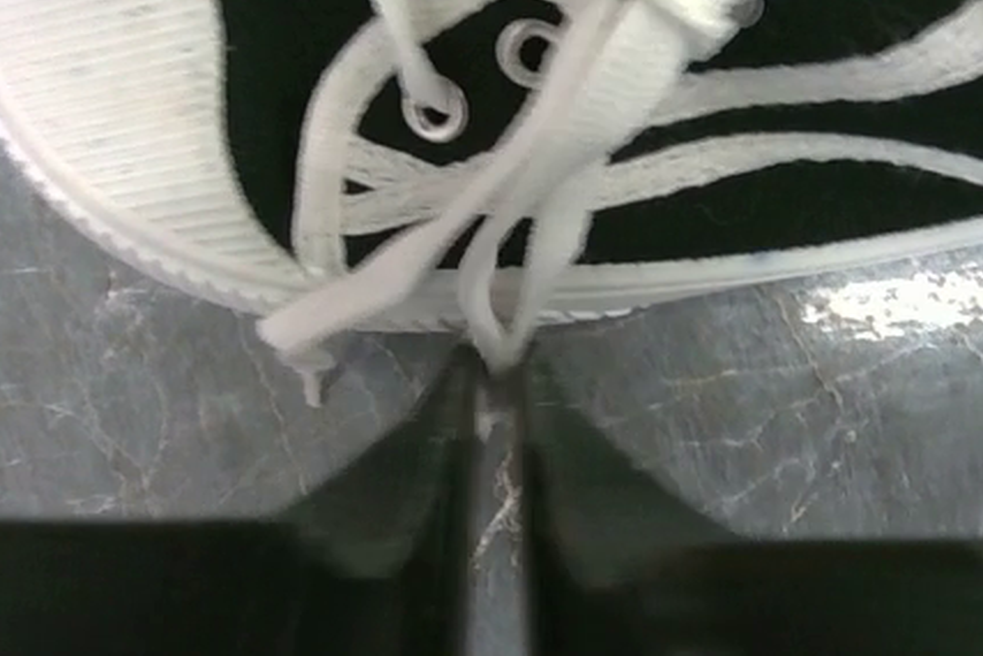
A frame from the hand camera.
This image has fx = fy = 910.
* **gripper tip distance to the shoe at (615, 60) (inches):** 2.9
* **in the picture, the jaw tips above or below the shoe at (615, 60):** below
